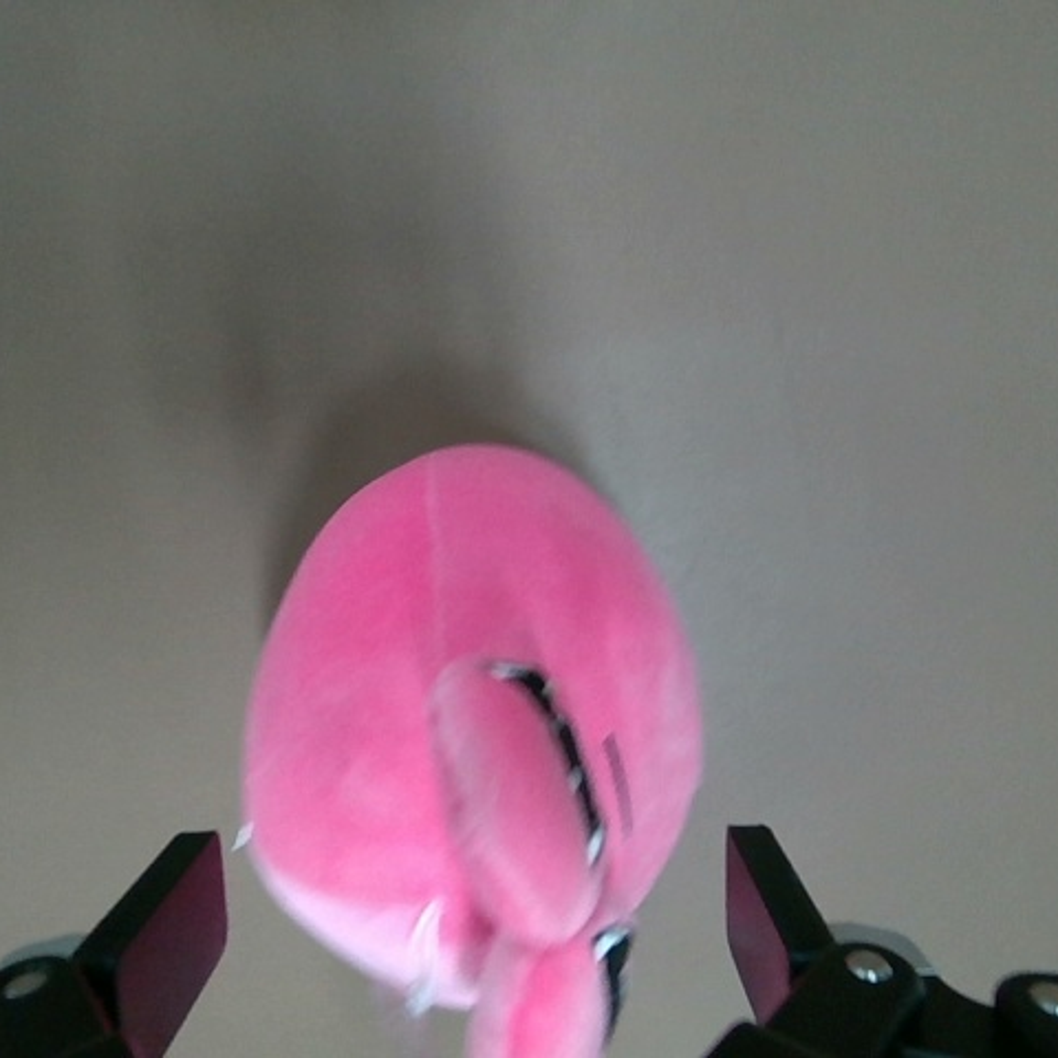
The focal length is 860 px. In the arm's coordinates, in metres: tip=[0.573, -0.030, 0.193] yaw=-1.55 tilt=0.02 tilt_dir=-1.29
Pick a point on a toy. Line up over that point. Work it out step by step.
Toy: at (461, 706)
Spot straight below the gripper: (478, 806)
Error right in the image ≈ -0.004 m
Error up in the image ≈ 0.018 m
Image right, in the arm's axes = (cos(yaw), sin(yaw)) = (cos(-1.55), sin(-1.55)) = (0.021, -1.000)
Image up, in the arm's axes = (-sin(yaw), cos(yaw)) = (1.000, 0.021)
Move = error right × image right + error up × image up = -0.004 × (0.021, -1.000) + 0.018 × (1.000, 0.021) = (0.018, 0.004) m
Target = tip + move = (0.573, -0.030) + (0.018, 0.004) = (0.591, -0.026) m
Distance to move = √(0.018² + 0.004²) = 0.018 m
Lined up before moving (within 0.02 m)? 0.018 < 0.02, so yes
